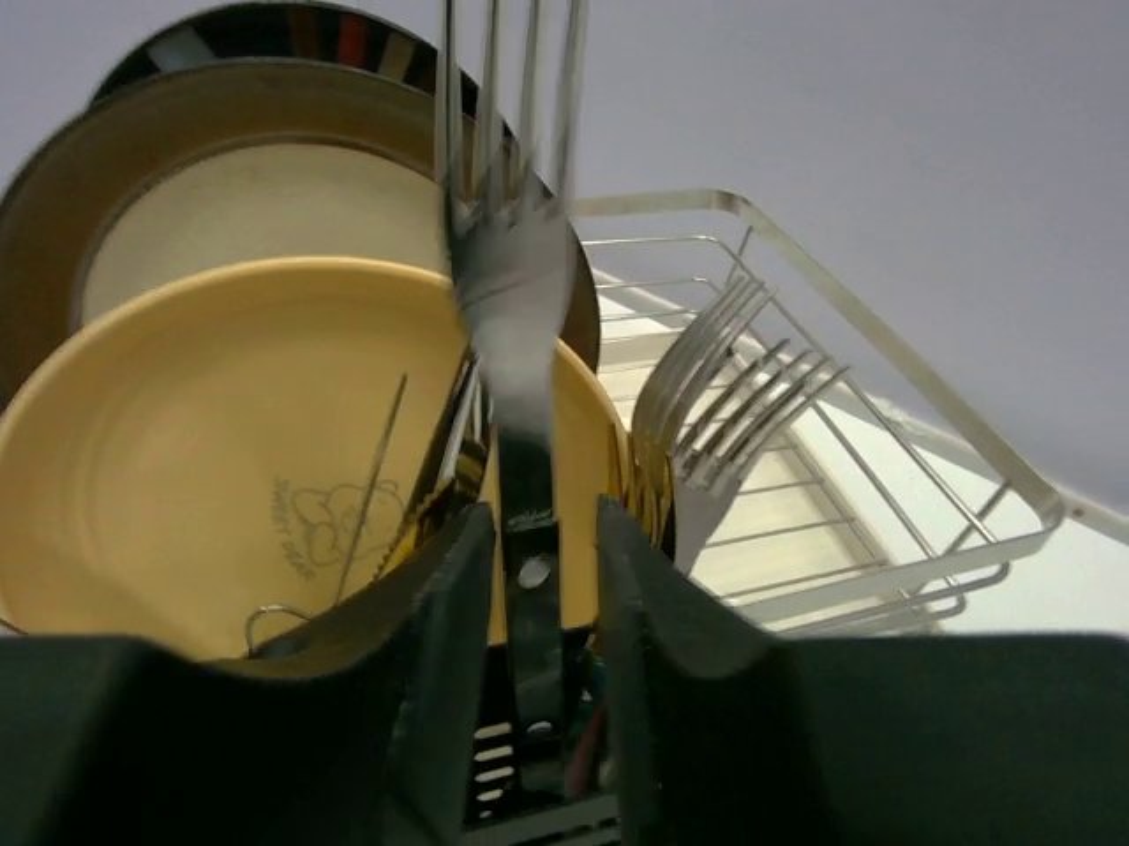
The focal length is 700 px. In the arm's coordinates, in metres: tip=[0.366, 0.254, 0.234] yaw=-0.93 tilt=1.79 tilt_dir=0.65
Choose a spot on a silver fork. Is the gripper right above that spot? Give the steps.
Silver fork: at (512, 274)
Going straight down, the gripper lands at: (543, 518)
Offset right in the image ≈ -0.007 m
Offset up in the image ≈ 0.006 m
Image right, in the arm's axes = (cos(yaw), sin(yaw)) = (cos(-0.93), sin(-0.93)) = (0.598, -0.802)
Image up, in the arm's axes = (-sin(yaw), cos(yaw)) = (0.802, 0.598)
Move = offset right × image right + offset up × image up = -0.007 × (0.598, -0.802) + 0.006 × (0.802, 0.598) = (0.001, 0.009) m
Goal = tip + move = (0.366, 0.254) + (0.001, 0.009) = (0.367, 0.263) m
Length of the move = √(0.001² + 0.009²) = 0.009 m
Lined up (within 0.02 m)? 0.009 < 0.02, so yes
